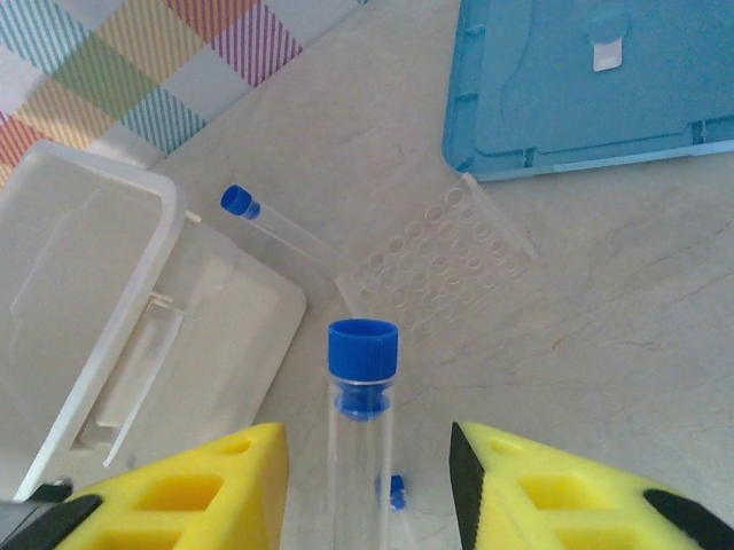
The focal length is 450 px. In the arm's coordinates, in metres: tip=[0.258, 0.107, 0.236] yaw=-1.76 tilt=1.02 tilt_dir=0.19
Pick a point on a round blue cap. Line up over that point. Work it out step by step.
Round blue cap: at (362, 344)
Spot straight below the gripper: (562, 476)
Gap right in the image ≈ 0.003 m
Gap up in the image ≈ 0.020 m
Image right, in the arm's axes = (cos(yaw), sin(yaw)) = (cos(-1.76), sin(-1.76)) = (-0.188, -0.982)
Image up, in the arm's axes = (-sin(yaw), cos(yaw)) = (0.982, -0.188)
Move = gap right × image right + gap up × image up = 0.003 × (-0.188, -0.982) + 0.020 × (0.982, -0.188) = (0.019, -0.007) m
Goal = tip + move = (0.258, 0.107) + (0.019, -0.007) = (0.277, 0.100) m
Distance to move = √(0.019² + (-0.007)²) = 0.02025 m
Lined up before moving (within 0.02 m)? 0.02025 ≥ 0.02, so no
